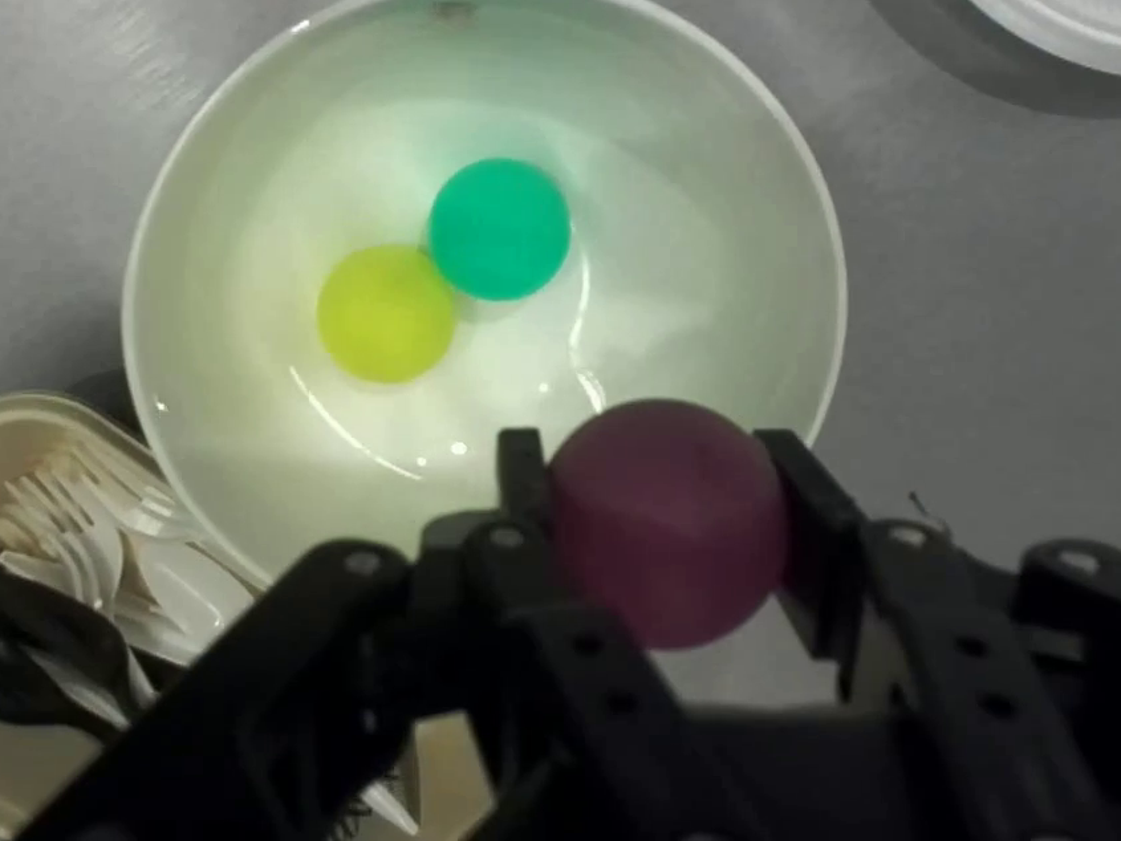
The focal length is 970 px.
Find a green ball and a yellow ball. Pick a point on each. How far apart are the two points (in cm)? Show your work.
Green ball: pixel (500, 231), depth ≈ 26.2 cm
Yellow ball: pixel (386, 313), depth ≈ 27.1 cm
Gap in the image plane ≈ 3.8 cm
Depth gap = 27.1 − 26.2 = 0.9 cm
Straight-line distance = √(gap in the image plane² + depth gap²) = √(3.8² + 0.9²) = 3.9 cm
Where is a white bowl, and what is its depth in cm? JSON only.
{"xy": [697, 271], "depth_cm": 27.9}
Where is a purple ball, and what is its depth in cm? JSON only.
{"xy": [666, 535], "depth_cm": 14.0}
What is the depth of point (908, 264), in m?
0.309
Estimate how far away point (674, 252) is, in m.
0.281
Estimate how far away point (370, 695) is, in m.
0.117
